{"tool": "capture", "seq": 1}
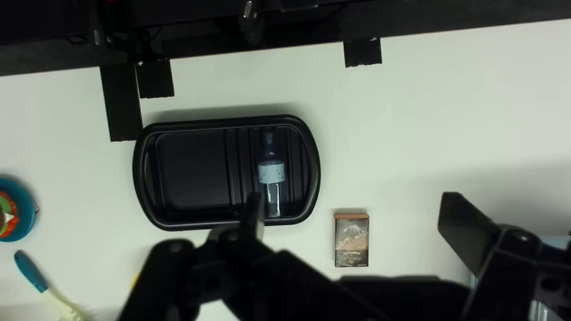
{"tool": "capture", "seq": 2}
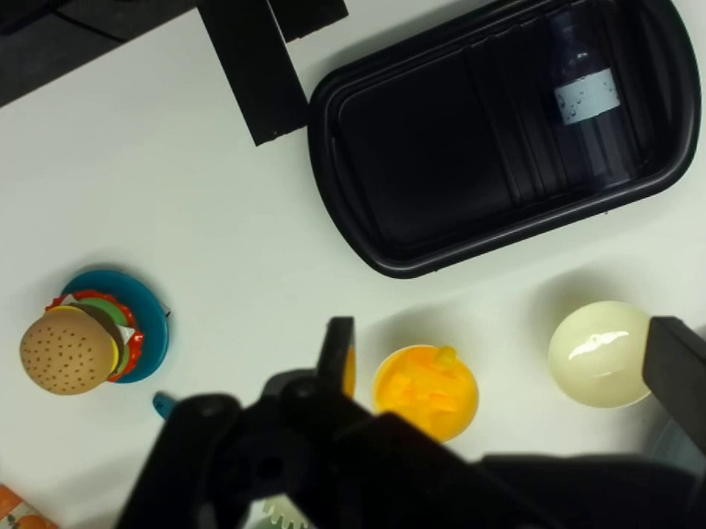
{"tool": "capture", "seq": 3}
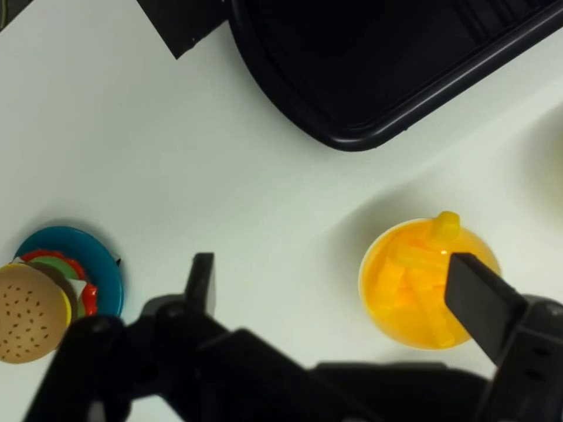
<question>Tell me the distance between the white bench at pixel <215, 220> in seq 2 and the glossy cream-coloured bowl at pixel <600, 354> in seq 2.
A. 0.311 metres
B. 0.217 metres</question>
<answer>A. 0.311 metres</answer>
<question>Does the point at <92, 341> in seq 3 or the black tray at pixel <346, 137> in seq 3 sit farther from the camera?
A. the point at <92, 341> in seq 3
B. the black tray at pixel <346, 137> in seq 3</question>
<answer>B. the black tray at pixel <346, 137> in seq 3</answer>
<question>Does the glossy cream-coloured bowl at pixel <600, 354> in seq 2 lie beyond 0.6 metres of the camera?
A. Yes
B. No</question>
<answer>B. No</answer>
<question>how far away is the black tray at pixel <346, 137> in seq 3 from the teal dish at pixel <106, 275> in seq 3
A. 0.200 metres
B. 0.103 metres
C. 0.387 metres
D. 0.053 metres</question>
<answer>A. 0.200 metres</answer>
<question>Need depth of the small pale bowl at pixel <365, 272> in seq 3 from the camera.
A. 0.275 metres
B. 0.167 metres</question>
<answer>A. 0.275 metres</answer>
